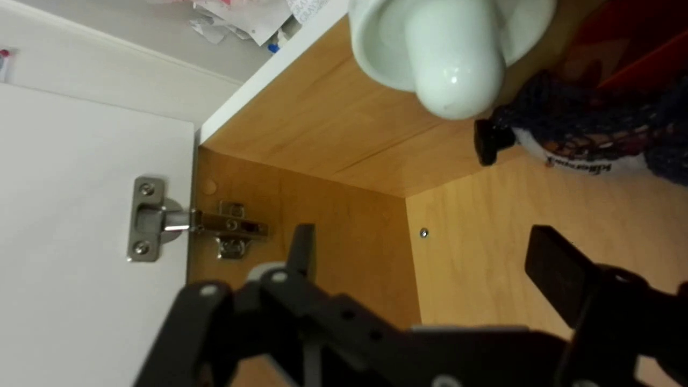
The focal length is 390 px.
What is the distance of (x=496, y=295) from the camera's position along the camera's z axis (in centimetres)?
42.7

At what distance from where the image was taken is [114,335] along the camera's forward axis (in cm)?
25.8

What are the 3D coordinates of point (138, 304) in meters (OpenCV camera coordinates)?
(-0.144, 0.076, 0.272)

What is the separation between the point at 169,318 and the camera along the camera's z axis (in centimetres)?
9.6

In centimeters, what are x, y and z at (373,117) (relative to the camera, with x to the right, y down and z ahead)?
(2.2, -6.3, 32.5)

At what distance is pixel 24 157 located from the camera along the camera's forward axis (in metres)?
0.258

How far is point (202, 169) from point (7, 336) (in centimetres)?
16.6

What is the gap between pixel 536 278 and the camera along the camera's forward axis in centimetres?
15.2

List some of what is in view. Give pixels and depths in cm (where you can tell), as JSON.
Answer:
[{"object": "open door", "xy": [80, 226], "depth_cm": 26.4}, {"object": "cupboard", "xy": [344, 144], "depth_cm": 36.6}, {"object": "dark mesh bag", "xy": [585, 134]}]

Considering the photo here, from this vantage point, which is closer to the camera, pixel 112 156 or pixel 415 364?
pixel 415 364

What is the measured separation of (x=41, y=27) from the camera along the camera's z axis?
0.617 meters

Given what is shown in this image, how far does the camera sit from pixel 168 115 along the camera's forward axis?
0.721 m

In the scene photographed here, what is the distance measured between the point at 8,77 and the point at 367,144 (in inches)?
22.31

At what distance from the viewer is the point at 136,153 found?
0.985ft

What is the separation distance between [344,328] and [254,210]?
0.948 feet

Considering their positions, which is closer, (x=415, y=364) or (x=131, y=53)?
(x=415, y=364)

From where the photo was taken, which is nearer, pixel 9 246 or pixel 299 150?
pixel 9 246

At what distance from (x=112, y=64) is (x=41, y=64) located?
0.329ft
